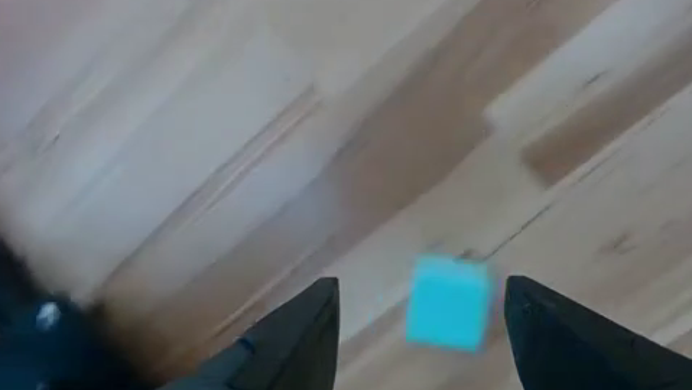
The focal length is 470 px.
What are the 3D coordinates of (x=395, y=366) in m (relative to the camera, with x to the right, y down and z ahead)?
(0.023, 0.080, 0.214)

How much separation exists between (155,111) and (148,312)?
0.314 ft

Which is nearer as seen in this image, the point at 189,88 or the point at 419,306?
the point at 419,306

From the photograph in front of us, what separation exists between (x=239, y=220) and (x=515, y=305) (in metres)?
0.15

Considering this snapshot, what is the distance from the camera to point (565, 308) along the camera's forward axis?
0.274ft

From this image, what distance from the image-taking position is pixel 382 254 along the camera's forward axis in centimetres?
20.7

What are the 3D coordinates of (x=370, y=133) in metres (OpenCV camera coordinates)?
(0.011, -0.026, 0.200)

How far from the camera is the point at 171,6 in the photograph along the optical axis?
20.7 cm

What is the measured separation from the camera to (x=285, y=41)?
0.20 m

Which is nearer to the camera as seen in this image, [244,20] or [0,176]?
[244,20]

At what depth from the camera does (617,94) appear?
180 mm

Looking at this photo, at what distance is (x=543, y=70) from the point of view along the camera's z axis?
18.4 centimetres

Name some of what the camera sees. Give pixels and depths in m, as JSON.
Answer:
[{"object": "teal cube", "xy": [448, 302], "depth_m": 0.178}]

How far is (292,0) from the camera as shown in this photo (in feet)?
0.65

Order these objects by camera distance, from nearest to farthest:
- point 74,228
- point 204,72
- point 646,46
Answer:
1. point 646,46
2. point 204,72
3. point 74,228

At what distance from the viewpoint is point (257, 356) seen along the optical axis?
6.8 cm

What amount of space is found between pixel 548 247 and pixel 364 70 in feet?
0.35

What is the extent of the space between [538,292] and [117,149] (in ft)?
0.64
